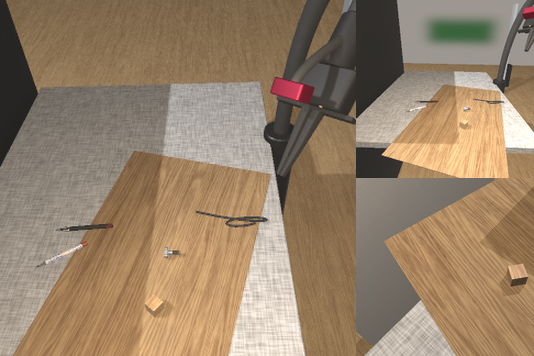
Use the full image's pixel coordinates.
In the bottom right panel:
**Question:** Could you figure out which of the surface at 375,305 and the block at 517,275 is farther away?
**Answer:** the surface at 375,305

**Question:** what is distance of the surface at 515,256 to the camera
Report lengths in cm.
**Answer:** 47.6 centimetres

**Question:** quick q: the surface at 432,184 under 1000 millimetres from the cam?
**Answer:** yes

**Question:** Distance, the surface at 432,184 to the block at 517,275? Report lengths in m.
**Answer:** 0.448 metres

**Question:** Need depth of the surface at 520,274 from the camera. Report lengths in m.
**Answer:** 0.428 metres

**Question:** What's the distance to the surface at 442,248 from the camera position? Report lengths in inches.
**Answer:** 19.8 inches

